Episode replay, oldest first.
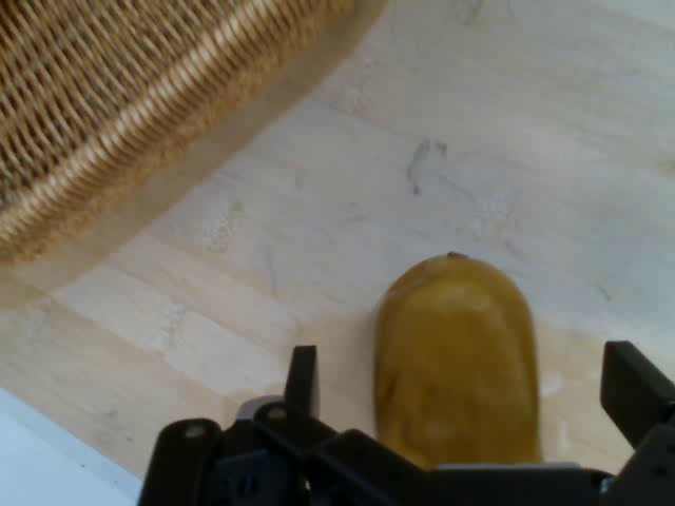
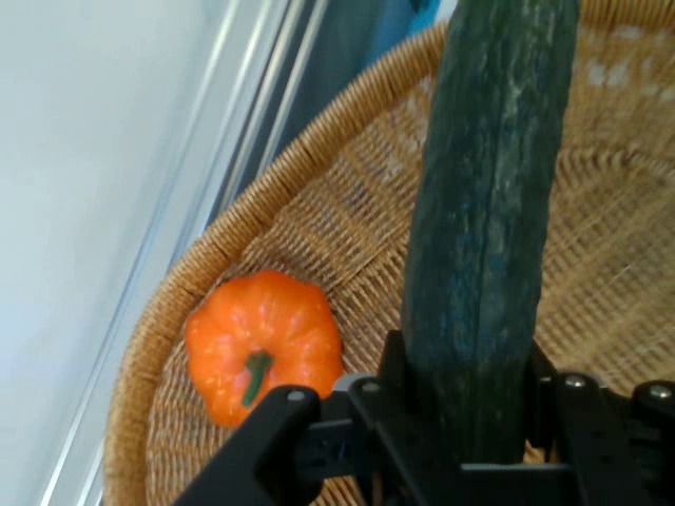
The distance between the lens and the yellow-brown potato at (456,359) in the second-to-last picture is 188 mm.
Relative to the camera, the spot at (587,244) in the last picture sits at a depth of 310 mm.
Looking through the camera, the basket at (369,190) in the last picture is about 339 mm away.
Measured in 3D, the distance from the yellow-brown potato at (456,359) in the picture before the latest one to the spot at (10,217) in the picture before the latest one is 141 mm.
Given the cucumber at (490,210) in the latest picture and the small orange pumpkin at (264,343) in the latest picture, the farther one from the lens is the small orange pumpkin.
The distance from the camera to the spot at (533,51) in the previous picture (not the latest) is 243 mm.
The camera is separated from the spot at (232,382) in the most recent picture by 306 mm.
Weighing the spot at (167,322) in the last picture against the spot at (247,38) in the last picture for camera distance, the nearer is the spot at (167,322) in the last picture.
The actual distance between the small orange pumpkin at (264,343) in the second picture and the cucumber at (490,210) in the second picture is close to 191 mm.
